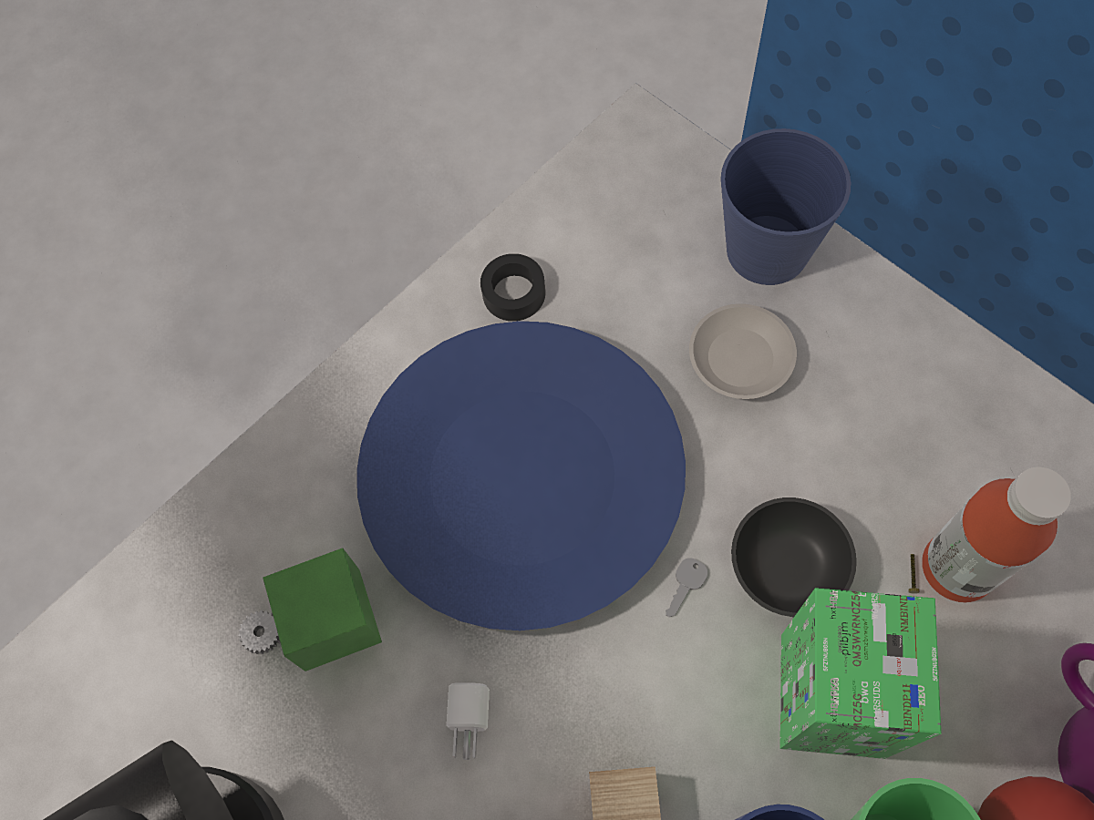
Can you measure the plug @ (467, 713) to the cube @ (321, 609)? My estimate is 11.5 cm.
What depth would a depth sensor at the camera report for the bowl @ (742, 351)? Close to 81.1 cm.
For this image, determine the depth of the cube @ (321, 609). Maybe 69.5 cm.
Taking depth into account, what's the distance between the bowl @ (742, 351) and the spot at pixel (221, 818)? The distance is about 47.4 cm.
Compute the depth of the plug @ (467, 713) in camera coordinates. 69.2 cm from the camera.
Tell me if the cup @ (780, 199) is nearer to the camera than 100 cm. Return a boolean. true
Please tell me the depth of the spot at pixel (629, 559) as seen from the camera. It's about 73.7 cm away.
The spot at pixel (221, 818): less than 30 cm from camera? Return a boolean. false
